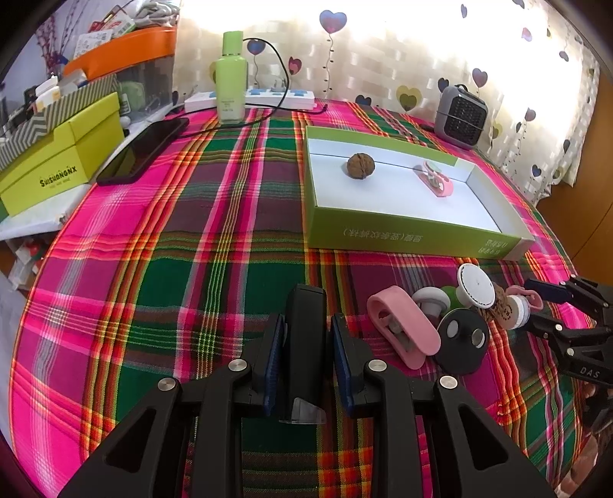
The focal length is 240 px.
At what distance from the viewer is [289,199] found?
0.639 feet

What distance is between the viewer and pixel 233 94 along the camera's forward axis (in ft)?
0.89

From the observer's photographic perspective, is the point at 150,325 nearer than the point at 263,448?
No

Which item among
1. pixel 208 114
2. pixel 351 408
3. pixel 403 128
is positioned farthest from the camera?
pixel 403 128

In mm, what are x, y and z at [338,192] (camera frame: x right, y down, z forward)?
(29, -62, 208)

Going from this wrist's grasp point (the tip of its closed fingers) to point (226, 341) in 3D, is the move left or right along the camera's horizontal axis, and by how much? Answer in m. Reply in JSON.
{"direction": "left", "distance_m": 0.043}

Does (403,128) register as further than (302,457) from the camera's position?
Yes

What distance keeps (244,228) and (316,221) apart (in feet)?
0.19

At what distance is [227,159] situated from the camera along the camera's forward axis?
0.760ft

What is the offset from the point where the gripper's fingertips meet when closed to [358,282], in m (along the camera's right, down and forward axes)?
(0.035, -0.020, 0.020)

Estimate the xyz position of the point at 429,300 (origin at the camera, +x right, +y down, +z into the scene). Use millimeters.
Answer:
(73, 23, 124)

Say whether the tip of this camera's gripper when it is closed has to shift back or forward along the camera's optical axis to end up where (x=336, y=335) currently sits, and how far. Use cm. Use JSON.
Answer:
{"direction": "back", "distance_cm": 3.2}

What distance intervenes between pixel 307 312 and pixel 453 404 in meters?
0.07

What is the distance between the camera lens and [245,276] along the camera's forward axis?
145mm

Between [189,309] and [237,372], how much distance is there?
0.07 metres

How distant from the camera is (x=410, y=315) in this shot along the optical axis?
0.12 metres

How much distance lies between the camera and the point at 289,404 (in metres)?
0.08

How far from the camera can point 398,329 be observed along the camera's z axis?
12.2 cm

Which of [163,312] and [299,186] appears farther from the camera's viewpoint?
[299,186]

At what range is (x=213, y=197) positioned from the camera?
0.627 feet

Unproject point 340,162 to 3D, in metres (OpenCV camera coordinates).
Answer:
(0.038, -0.109, 0.244)

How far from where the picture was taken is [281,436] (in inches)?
3.58

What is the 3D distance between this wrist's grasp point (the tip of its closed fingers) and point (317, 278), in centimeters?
3.1

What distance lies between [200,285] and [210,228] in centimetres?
5.1

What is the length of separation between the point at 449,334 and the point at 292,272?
0.10 metres

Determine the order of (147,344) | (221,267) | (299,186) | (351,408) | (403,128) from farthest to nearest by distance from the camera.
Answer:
(403,128) → (299,186) → (221,267) → (147,344) → (351,408)

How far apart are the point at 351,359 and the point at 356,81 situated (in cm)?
60.6
